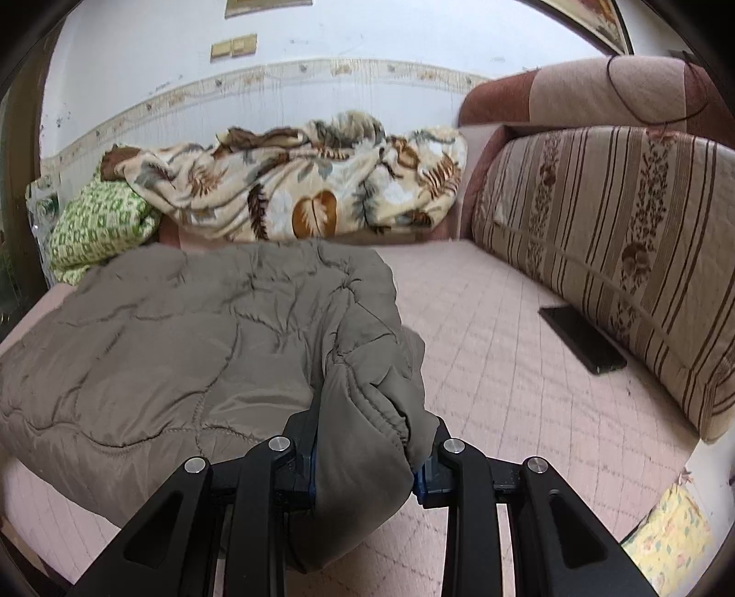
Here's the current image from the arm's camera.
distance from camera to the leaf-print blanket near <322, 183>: 0.616 m
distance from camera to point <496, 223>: 0.600 m
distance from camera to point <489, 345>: 0.322 m
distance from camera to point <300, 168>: 0.626 m
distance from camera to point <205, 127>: 0.707 m
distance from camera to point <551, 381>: 0.257 m
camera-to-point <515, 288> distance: 0.466 m
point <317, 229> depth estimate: 0.621 m
